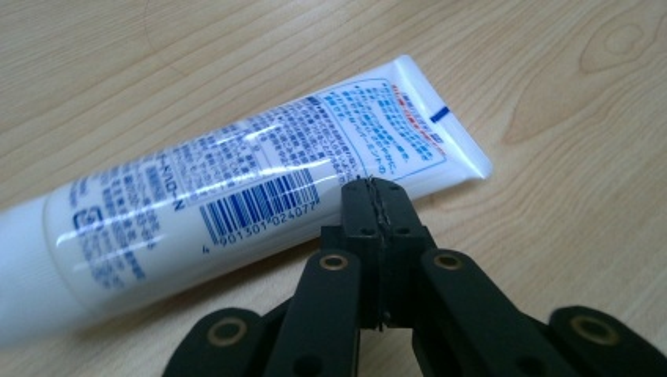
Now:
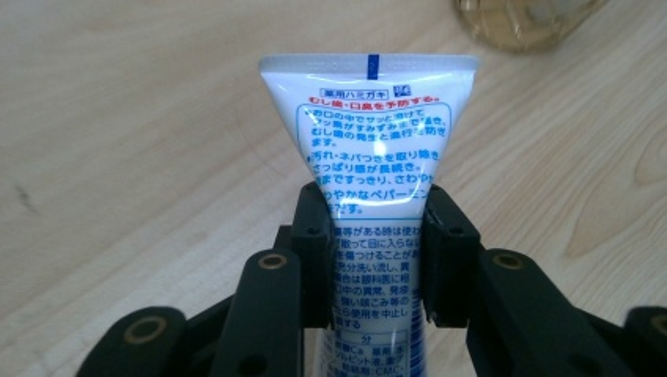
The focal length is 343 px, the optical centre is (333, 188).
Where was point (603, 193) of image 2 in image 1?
[544, 82]
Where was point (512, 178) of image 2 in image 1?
[437, 69]
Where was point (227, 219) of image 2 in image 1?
[119, 115]
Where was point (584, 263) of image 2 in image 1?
[526, 149]
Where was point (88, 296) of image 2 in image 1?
out of view
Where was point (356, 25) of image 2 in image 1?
out of view
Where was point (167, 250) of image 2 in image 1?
[49, 145]
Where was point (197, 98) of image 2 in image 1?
[107, 13]
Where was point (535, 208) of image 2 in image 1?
[465, 96]
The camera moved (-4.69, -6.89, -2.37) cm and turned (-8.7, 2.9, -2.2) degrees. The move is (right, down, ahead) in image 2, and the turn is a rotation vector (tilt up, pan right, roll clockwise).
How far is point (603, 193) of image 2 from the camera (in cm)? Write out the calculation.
In image 1: (544, 82)
Lens distortion: small
With the camera's turn undone = (544, 82) rotated by (8.7, -2.9, 2.2) degrees = (537, 34)
Parallax in y = 34 - 193 = -159 px
Pixels from centre = 34 - 188 = -154 px
Depth = (focal length * move down - pixels from centre * move ahead) / parallax = (343 * (-6.89) - (-154) * (-2.37)) / (-159) = (-2363.27 - 364.98) / (-159) = -2728.25 / (-159) = 17.2 cm
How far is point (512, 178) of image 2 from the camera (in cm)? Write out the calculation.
In image 1: (437, 69)
Lens distortion: small
With the camera's turn undone = (437, 69) rotated by (8.7, -2.9, 2.2) degrees = (430, 13)
Parallax in y = 13 - 178 = -165 px
Pixels from centre = 13 - 188 = -175 px
Depth = (focal length * move down - pixels from centre * move ahead) / parallax = (343 * (-6.89) - (-175) * (-2.37)) / (-165) = (-2363.27 - 414.75) / (-165) = -2778.02 / (-165) = 16.8 cm
